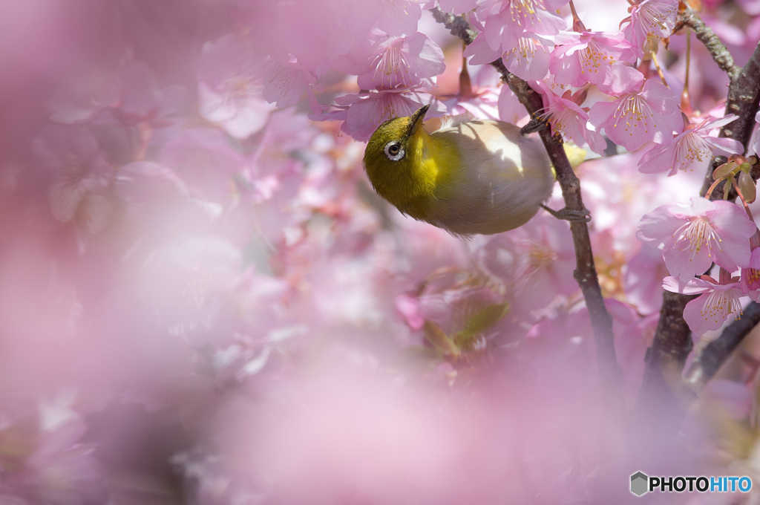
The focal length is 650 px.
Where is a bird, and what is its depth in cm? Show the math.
Pixel: (459, 171)
Edges: (365, 154), (551, 189)
Apparent span = sqrt((551 - 365)^2 + (189 - 154)^2) = 189 px
Actual span ≈ 7.1 cm
Distance = focal length * actual span / apparent span = 650 * 7.1 / 189 = 24.4 cm
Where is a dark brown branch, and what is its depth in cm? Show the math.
Pixel: (571, 202)
Edges: (437, 7), (620, 397)
Apparent span = sqrt((620 - 437)^2 + (397 - 7)^2) = 431 px
Actual span ≈ 14.4 cm
Distance = focal length * actual span / apparent span = 650 * 14.4 / 431 = 21.7 cm
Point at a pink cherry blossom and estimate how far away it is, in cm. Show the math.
Pixel: (700, 237)
Edges: (637, 233), (749, 238)
Apparent span = sqrt((749 - 637)^2 + (238 - 233)^2) = 112 px
Actual span ≈ 3.2 cm
Distance = focal length * actual span / apparent span = 650 * 3.2 / 112 = 18.6 cm
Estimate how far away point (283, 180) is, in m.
0.296
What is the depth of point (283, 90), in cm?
20.9
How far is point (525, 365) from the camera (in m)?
0.241
